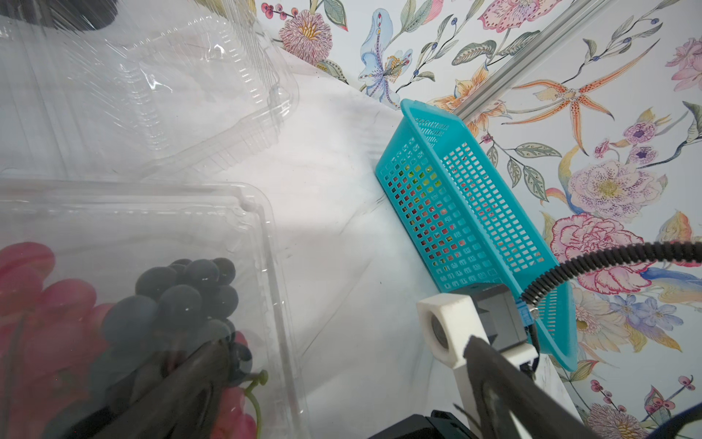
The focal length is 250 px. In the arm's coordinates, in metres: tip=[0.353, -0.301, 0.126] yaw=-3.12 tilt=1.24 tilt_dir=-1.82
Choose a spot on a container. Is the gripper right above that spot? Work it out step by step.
Container: pixel (162, 93)
Where the gripper would land: (245, 384)
Error right in the image ≈ -0.134 m
Error up in the image ≈ 0.205 m
Image right, in the arm's axes = (cos(yaw), sin(yaw)) = (cos(-3.12), sin(-3.12)) = (-1.000, -0.022)
Image up, in the arm's axes = (-sin(yaw), cos(yaw)) = (0.022, -1.000)
Move = error right × image right + error up × image up = -0.134 × (-1.000, -0.022) + 0.205 × (0.022, -1.000) = (0.139, -0.202) m
Target = tip + move = (0.353, -0.301) + (0.139, -0.202) = (0.492, -0.503) m
Length of the move = √(0.139² + (-0.202)²) = 0.245 m
Lined up (within 0.02 m)? 0.245 ≥ 0.02, so no
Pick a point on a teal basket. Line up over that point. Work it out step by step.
Teal basket: pixel (476, 238)
Where the gripper would land: (245, 384)
Error right in the image ≈ 0.196 m
Error up in the image ≈ 0.136 m
Image right, in the arm's axes = (cos(yaw), sin(yaw)) = (cos(-3.12), sin(-3.12)) = (-1.000, -0.022)
Image up, in the arm's axes = (-sin(yaw), cos(yaw)) = (0.022, -1.000)
Move = error right × image right + error up × image up = 0.196 × (-1.000, -0.022) + 0.136 × (0.022, -1.000) = (-0.193, -0.140) m
Target = tip + move = (0.353, -0.301) + (-0.193, -0.140) = (0.160, -0.441) m
Length of the move = √((-0.193)² + (-0.140)²) = 0.238 m
Lined up before the move (within 0.02 m)? 0.238 ≥ 0.02, so no
